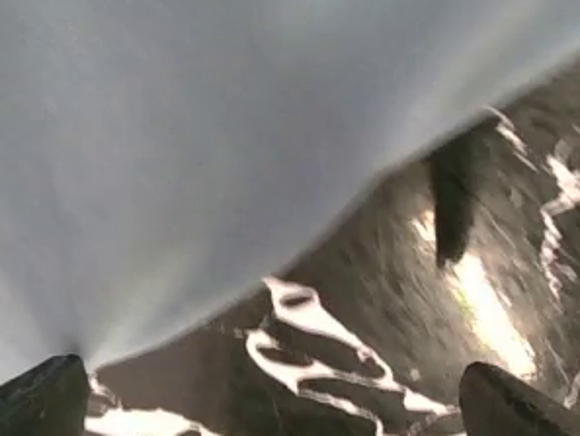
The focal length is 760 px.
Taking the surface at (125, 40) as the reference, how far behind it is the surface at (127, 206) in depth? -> 2.3 cm
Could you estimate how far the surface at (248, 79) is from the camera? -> 12.3 cm
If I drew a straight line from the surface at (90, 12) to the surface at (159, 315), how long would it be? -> 7.1 cm
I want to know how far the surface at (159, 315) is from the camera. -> 16.4 cm
